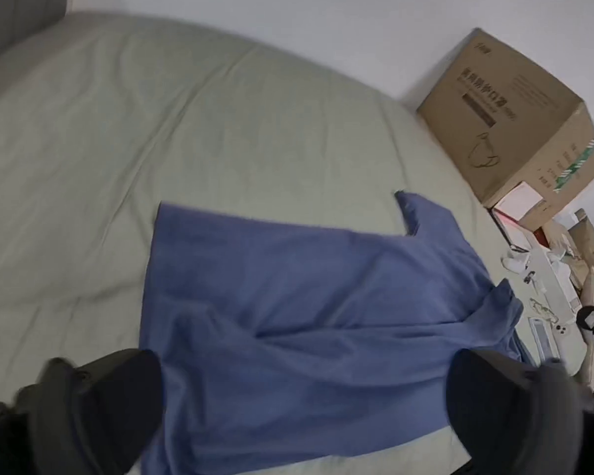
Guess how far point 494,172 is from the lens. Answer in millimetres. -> I'd say 764 millimetres.
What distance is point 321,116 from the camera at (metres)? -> About 0.628 metres.
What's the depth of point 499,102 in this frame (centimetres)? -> It's roughly 74.2 centimetres from the lens.
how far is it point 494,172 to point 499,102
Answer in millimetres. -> Around 265 millimetres.
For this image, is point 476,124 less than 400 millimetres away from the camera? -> No
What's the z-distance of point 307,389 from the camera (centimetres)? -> 25.9 centimetres.
